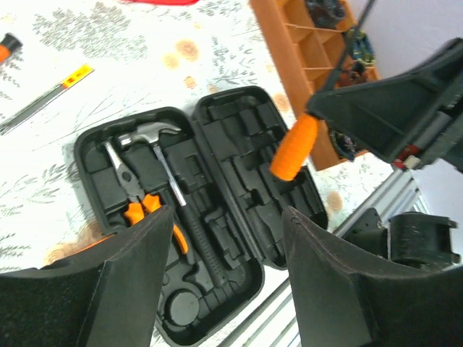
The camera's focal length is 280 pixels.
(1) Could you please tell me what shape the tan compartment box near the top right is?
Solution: The tan compartment box is long and rectangular.
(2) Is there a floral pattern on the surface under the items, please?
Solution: Yes, the pale surface has a floral pattern on it.
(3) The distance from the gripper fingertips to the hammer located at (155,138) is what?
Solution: approximately 0.208 m
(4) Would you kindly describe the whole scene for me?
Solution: An open black toolbox case holding several hand tools lies on a pale, patterned surface. A black gripper reaches in from the right and bottom edges, and an object with an orange end is near the middle. A tan box with compartments is at the top right, and a few other items lie at the left and top edges.
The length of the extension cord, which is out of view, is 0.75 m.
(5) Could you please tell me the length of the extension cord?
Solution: The extension cord is 0.75 m long.
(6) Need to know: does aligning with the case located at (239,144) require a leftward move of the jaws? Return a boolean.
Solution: false
